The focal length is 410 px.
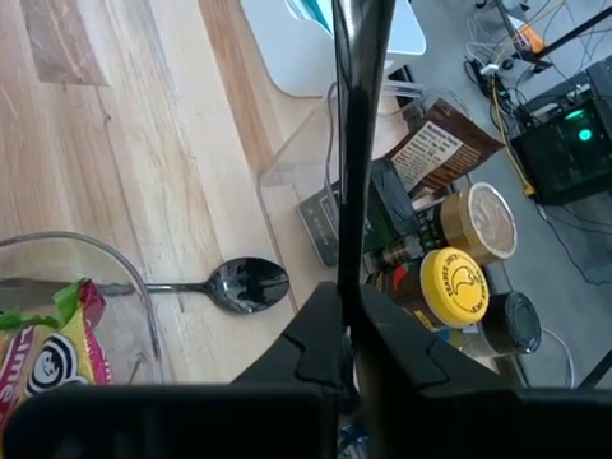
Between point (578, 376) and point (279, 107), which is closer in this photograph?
point (279, 107)

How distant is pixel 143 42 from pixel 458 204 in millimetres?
263

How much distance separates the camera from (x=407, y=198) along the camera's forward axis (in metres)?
0.297

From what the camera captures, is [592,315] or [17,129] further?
[592,315]

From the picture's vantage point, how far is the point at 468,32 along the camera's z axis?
277.3 centimetres

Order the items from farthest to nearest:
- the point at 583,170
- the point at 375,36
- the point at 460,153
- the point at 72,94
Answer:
the point at 583,170 → the point at 460,153 → the point at 72,94 → the point at 375,36

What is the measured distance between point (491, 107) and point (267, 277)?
107.00 inches

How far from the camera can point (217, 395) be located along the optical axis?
0.114 ft

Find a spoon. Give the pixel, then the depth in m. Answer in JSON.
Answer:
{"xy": [221, 283], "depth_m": 0.273}

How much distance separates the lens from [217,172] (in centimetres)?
31.4

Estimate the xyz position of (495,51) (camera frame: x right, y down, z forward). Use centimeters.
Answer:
(128.3, -120.5, 279.1)

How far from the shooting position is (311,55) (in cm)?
34.2

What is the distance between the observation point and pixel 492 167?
2344 millimetres

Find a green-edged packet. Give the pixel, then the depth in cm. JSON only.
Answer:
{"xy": [17, 364], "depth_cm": 15.6}

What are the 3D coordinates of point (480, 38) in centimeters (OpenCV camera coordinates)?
(120.4, -131.9, 285.3)

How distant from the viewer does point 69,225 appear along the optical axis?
24.4cm

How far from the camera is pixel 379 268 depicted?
0.319 m

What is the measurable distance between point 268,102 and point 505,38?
10.245ft

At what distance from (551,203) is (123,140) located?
277.2cm
